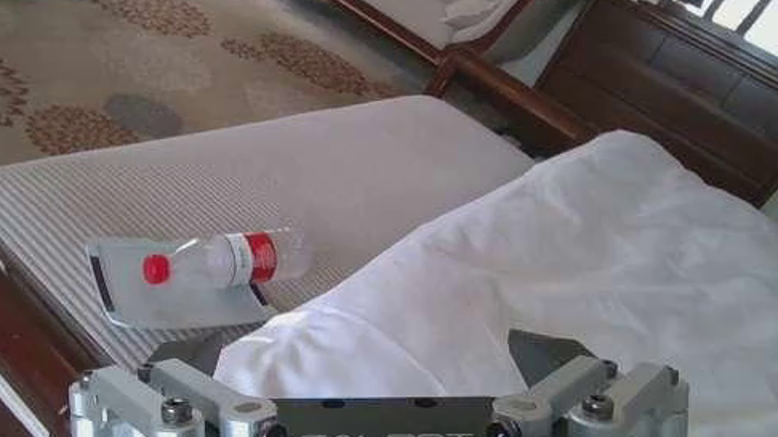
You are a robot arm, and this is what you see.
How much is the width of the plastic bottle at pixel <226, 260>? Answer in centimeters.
6.1 cm
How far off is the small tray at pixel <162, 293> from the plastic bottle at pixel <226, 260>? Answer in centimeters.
7.9 cm
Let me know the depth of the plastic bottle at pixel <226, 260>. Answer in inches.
28.3 in
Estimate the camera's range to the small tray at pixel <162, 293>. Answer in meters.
0.686 m
